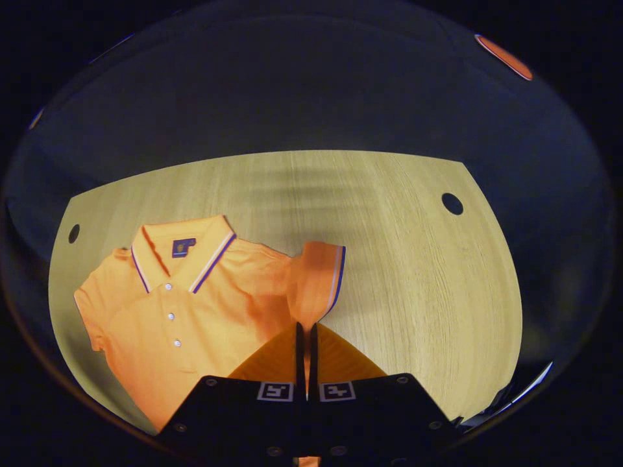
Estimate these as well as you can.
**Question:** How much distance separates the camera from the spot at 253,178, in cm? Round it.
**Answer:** 33

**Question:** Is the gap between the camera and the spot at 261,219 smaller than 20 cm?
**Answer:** No

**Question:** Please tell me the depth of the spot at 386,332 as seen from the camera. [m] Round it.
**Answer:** 0.22

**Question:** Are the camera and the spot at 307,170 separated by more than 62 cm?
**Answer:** No

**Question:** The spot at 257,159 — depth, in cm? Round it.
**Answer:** 35

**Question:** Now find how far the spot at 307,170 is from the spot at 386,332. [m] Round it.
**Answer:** 0.31

